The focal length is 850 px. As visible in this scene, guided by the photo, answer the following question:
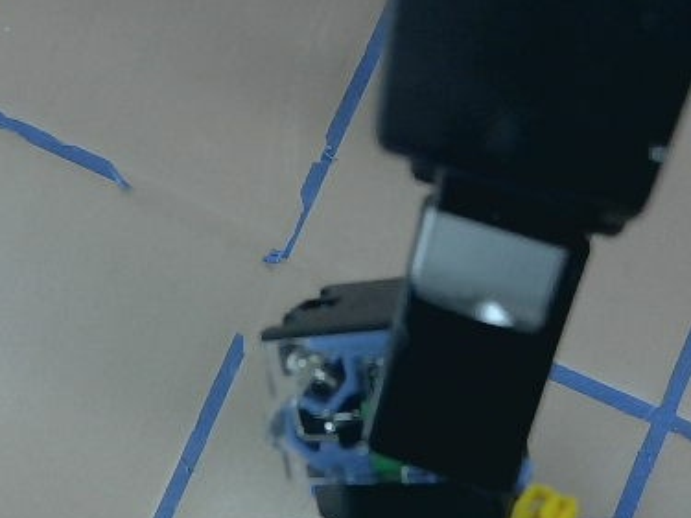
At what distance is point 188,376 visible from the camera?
50.4 centimetres

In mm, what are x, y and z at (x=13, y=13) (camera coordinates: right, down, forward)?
(-206, -153, 540)

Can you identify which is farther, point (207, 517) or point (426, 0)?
point (207, 517)

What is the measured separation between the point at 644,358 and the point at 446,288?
1.096ft

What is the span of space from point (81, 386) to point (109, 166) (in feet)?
0.434

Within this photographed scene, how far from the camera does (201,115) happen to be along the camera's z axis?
1.712 feet

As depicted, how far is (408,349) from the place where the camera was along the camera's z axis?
19.4 cm

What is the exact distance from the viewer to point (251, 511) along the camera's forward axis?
19.37 inches

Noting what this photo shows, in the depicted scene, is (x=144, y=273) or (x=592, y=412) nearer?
(x=592, y=412)

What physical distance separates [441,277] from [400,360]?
0.023 meters

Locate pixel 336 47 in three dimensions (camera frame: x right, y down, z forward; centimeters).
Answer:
(-0.5, -12.8, 51.9)

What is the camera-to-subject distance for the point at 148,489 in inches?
19.65

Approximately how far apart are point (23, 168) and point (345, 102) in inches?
7.90

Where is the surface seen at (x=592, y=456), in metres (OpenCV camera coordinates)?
(0.140, 0.112, 0.478)

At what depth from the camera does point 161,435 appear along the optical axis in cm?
50.2

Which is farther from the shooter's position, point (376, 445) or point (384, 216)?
point (384, 216)

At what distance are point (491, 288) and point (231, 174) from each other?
35.1 cm

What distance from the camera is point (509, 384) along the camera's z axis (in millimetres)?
192

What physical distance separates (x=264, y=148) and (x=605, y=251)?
210 millimetres

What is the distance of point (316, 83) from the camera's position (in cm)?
51.8

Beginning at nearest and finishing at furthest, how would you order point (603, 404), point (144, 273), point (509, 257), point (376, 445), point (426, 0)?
point (426, 0) < point (509, 257) < point (376, 445) < point (603, 404) < point (144, 273)

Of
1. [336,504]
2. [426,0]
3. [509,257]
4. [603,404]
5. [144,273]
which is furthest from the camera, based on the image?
[144,273]

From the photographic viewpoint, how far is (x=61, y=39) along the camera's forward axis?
0.536 m
